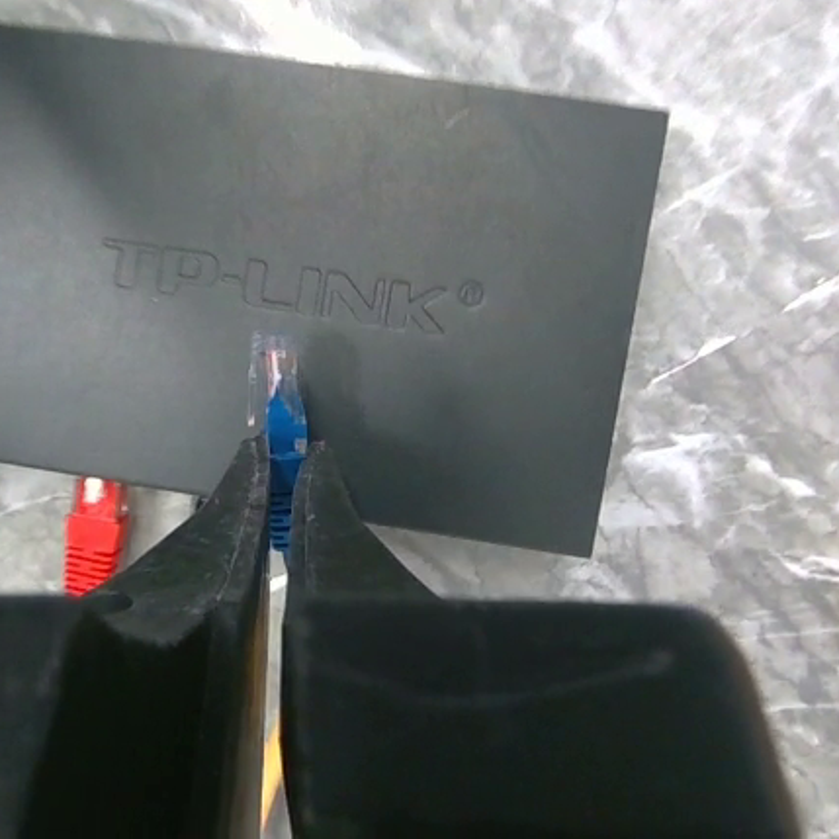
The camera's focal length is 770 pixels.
**Question:** If the blue plug at pixel (282, 419) were pushed straight toward the red plug at pixel (90, 530), which way would it move from the camera's view, right or left?
**Answer:** left

**Question:** To put the blue plug at pixel (282, 419) dead centre, is aiming the camera a bit more to the right the correct fix?
**Answer:** no

**Question:** Scanning sideways across the image, starting from which edge, left or right, would the red plug at pixel (90, 530) turn up later?
**Answer:** right

**Question:** In a list sorted by decreasing x-coordinate, would an object exactly at the image centre come after or before the flat black switch box at pixel (65, 351)?
**Answer:** before

